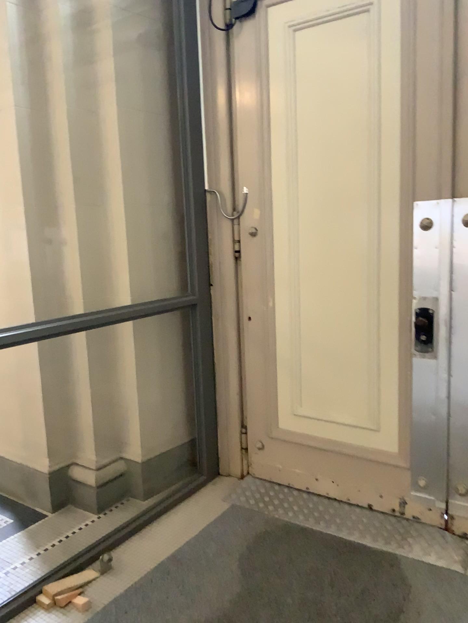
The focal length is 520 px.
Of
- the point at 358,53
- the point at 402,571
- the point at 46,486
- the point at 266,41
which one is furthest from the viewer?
the point at 46,486

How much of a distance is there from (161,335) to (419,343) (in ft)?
4.78

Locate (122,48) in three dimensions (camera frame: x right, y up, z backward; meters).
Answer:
(-0.60, 1.39, -2.77)

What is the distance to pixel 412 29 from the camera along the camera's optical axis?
2.32 m

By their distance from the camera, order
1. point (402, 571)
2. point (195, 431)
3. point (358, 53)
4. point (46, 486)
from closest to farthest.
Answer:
point (402, 571) < point (358, 53) < point (46, 486) < point (195, 431)

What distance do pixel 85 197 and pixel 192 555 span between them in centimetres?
195

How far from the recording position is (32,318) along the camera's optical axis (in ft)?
9.59

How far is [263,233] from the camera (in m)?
2.92

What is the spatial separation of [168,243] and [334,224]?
1030 mm

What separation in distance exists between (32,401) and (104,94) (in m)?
1.77

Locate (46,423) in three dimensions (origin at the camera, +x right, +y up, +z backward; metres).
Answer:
(-1.07, -0.65, -2.96)

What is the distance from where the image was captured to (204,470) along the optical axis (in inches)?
127

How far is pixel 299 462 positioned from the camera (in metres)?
2.98

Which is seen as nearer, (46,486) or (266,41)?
(266,41)

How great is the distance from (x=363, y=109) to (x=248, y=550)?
219 cm

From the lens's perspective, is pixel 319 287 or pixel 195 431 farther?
pixel 195 431

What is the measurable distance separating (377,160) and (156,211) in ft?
4.16

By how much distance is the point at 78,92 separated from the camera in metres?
2.82

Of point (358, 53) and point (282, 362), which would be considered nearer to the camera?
point (358, 53)

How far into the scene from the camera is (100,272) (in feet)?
9.73

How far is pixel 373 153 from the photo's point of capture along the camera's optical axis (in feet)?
8.25

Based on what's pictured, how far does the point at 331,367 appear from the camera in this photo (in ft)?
9.20

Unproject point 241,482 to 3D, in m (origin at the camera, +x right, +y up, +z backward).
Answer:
(0.04, -1.04, -3.15)
